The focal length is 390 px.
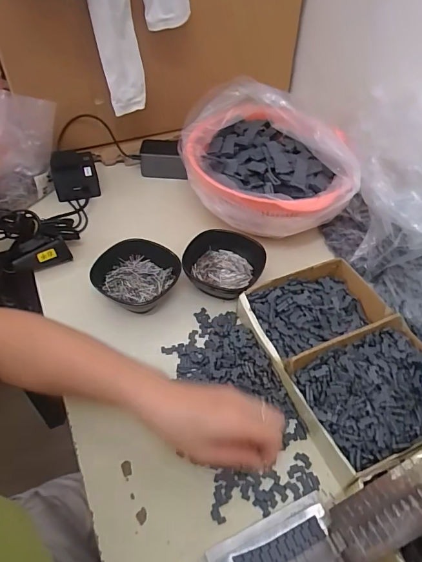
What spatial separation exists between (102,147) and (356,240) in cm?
47.8

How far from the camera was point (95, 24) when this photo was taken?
0.581 m

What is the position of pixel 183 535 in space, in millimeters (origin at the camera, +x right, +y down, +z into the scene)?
(-25, 236, 362)

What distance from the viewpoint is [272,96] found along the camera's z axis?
60.1cm

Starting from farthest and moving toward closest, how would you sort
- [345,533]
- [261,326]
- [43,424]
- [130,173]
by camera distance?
[43,424] → [130,173] → [261,326] → [345,533]

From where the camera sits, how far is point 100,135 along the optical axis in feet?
2.313

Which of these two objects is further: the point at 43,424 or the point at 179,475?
the point at 43,424

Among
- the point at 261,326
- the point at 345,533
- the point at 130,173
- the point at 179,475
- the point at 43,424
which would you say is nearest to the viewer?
the point at 345,533

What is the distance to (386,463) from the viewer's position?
0.360 metres

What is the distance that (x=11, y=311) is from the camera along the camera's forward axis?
0.396 meters

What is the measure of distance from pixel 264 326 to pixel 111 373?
0.210 m

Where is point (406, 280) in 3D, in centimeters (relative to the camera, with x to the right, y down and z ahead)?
(25.7, 0.0, 51.4)

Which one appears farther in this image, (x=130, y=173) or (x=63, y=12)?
(x=130, y=173)

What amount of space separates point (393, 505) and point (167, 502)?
20.4cm

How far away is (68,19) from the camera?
0.525 meters

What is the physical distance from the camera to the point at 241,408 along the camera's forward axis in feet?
1.081

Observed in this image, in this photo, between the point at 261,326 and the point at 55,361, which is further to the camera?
the point at 261,326

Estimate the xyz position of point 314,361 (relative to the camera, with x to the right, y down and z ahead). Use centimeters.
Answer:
(11.4, 8.9, 43.0)

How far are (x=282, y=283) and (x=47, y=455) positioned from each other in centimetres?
91.4

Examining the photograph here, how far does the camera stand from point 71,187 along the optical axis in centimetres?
64.2

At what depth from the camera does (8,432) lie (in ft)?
3.559

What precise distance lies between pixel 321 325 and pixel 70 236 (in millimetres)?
383

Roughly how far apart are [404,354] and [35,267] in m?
0.491
